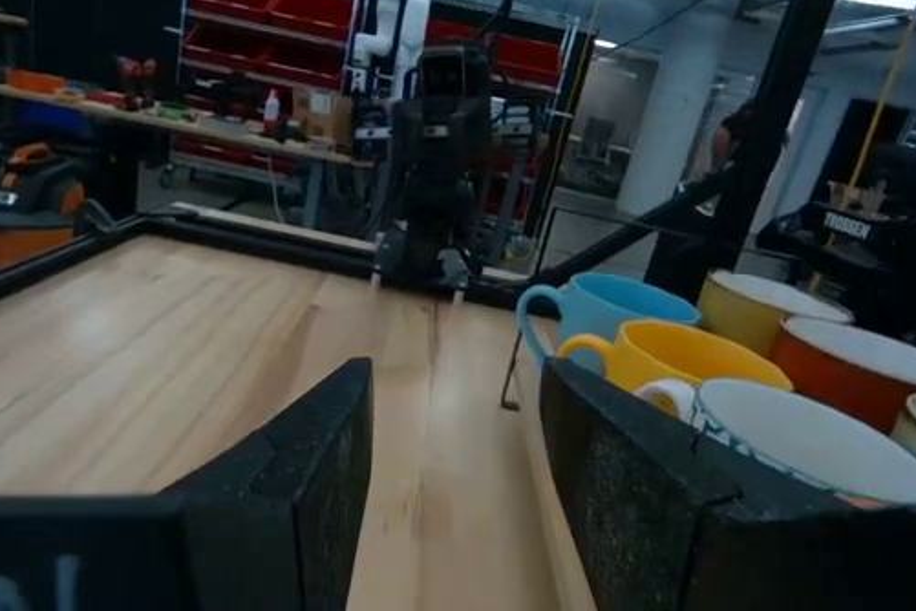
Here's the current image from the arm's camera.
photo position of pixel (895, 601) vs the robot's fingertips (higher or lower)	lower
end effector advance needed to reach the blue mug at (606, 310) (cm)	25
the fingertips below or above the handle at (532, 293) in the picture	below
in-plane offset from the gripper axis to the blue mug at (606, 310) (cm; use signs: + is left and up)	(-11, -9)
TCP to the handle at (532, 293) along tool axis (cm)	31
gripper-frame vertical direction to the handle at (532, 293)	down
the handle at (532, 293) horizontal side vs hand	right
